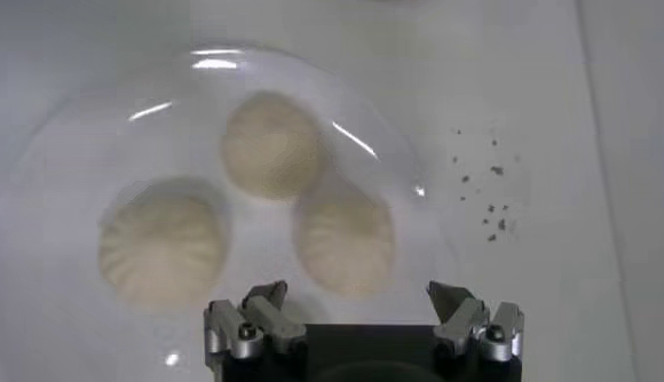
Input: Which sits in front relative to the camera, pixel x=96, y=129 or pixel x=512, y=30?
a. pixel x=512, y=30
b. pixel x=96, y=129
Output: b.
Input: Find out if pixel x=339, y=292 is farther than 40 cm from the camera
a. No
b. Yes
Output: a.
Input: How far is pixel x=512, y=30 away from pixel x=339, y=292?
a. 18 cm
b. 35 cm
Output: b.
Input: Can you tell if pixel x=92, y=26 is more than 50 cm away from the camera?
a. No
b. Yes
Output: a.
Input: How far is pixel x=286, y=149 from me, looking through this camera?
a. 32 cm
b. 50 cm
Output: a.
